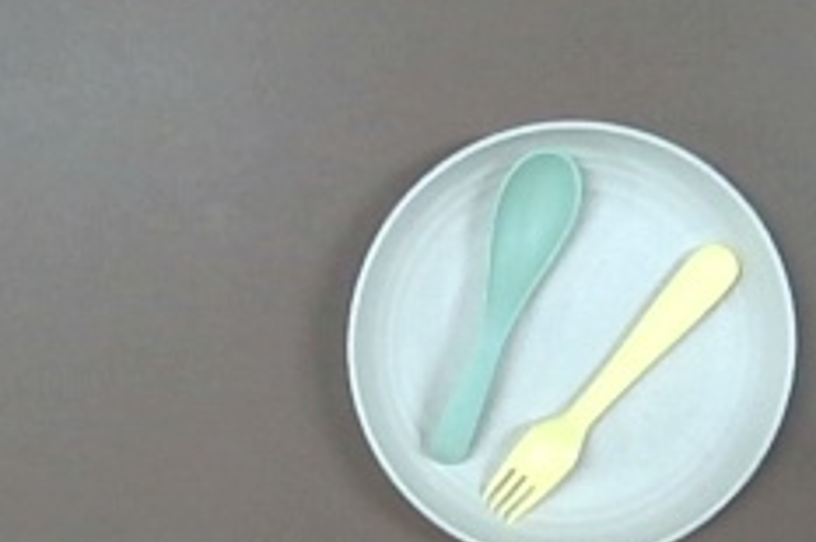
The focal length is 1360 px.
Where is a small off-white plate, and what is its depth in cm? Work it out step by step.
Position in the image: (674, 452)
Opposite edges: (348, 342), (796, 342)
Size in pixels = 796 - 348 = 448 px
Actual size ≈ 20.1 cm
Distance from the camera = focal length · actual size / size in pixels = 1360 · 20.1 / 448 = 61.0 cm
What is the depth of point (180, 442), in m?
0.636
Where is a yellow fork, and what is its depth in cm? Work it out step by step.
Position in the image: (541, 459)
Opposite edges: (496, 508), (730, 253)
Size in pixels = √((730 - 496)² + (508 - 253)²) = 346 px
Actual size ≈ 15.7 cm
Distance from the camera = focal length · actual size / size in pixels = 1360 · 15.7 / 346 = 61.7 cm
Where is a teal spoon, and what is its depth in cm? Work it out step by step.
Position in the image: (541, 197)
Opposite edges: (451, 465), (554, 156)
Size in pixels = √((554 - 451)² + (465 - 156)²) = 326 px
Actual size ≈ 14.6 cm
Distance from the camera = focal length · actual size / size in pixels = 1360 · 14.6 / 326 = 60.9 cm
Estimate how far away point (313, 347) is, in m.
0.632
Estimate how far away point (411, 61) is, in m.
0.616
